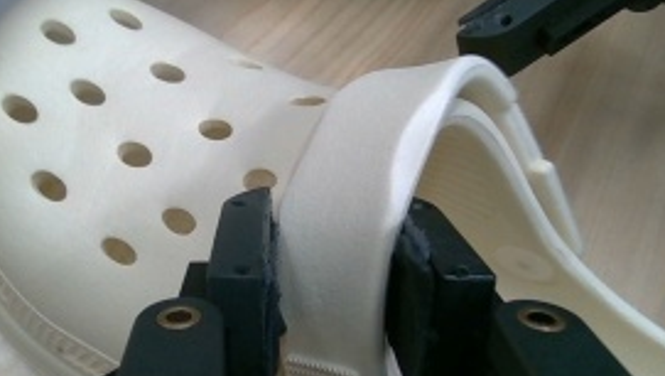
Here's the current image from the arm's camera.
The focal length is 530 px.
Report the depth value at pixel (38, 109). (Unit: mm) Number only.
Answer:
126
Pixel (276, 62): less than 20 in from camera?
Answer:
yep
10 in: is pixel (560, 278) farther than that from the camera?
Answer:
nope
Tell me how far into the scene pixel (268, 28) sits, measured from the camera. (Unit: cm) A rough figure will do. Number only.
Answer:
25
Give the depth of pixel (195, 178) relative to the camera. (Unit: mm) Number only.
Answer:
127
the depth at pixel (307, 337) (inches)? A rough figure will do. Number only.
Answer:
4
